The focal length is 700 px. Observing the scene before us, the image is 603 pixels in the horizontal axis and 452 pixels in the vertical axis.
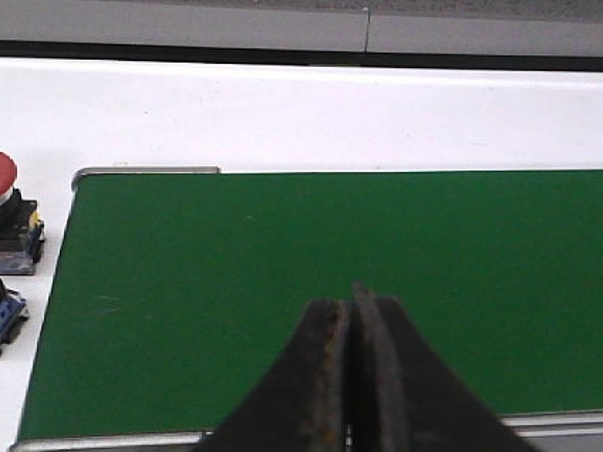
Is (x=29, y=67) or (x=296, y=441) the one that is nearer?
(x=296, y=441)

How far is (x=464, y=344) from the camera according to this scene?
33.1cm

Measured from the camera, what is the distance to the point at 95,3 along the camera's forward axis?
52.7cm

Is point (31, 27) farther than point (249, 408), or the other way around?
point (31, 27)

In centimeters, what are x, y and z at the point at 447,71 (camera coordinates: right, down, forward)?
(12.2, -12.9, 57.1)

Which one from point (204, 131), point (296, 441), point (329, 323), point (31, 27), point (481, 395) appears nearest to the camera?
point (296, 441)

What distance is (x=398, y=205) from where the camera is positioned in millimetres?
386

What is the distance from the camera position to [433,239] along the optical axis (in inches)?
14.59

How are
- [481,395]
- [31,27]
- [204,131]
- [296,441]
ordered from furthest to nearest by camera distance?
[31,27] → [204,131] → [481,395] → [296,441]

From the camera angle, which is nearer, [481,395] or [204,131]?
[481,395]

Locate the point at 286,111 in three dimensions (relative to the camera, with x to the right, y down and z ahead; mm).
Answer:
(-12, -88, 533)

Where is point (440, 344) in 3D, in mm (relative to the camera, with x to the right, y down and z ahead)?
(69, 59, 349)

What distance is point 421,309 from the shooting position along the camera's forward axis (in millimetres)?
343

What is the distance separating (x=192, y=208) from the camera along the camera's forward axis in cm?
37.9

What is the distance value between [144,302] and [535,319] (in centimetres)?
19.0

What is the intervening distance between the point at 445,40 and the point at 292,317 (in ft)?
1.01

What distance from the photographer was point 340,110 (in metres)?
0.54

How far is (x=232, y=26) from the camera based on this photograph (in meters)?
0.55

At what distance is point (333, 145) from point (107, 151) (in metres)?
0.16

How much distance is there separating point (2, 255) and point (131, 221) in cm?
9.1

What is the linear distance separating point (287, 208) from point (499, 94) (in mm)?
259

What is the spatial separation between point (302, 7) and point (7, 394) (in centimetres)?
32.9

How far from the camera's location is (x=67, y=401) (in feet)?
1.02
